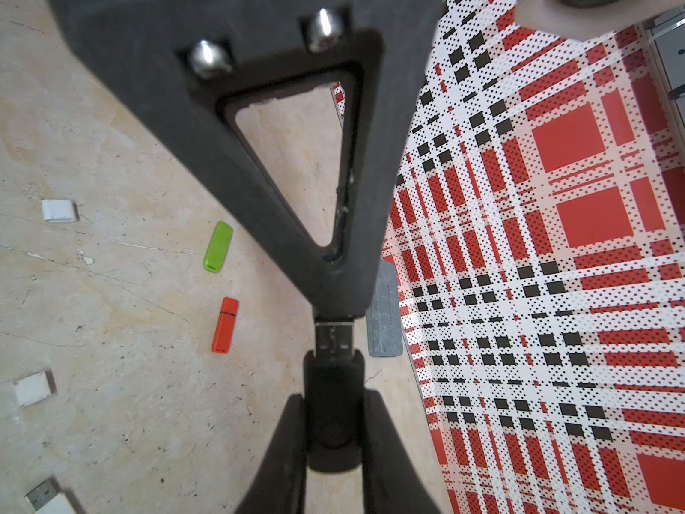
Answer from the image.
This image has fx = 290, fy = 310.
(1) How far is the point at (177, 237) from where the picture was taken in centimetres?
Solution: 30.2
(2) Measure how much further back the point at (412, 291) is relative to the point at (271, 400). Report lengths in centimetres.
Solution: 29.2
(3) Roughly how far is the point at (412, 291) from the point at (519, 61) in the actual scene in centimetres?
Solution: 41.4
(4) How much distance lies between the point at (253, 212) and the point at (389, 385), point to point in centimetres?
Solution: 52.6
